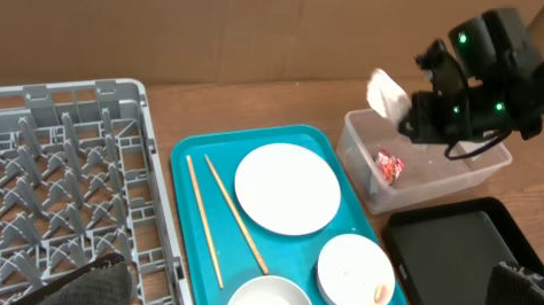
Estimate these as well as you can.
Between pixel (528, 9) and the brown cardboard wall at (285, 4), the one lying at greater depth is pixel (528, 9).
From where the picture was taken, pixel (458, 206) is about 67.8 centimeters away.
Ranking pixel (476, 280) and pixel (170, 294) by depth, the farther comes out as pixel (476, 280).
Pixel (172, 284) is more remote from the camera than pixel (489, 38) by 14.6 centimeters.
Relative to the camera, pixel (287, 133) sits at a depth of 74.1 centimeters.
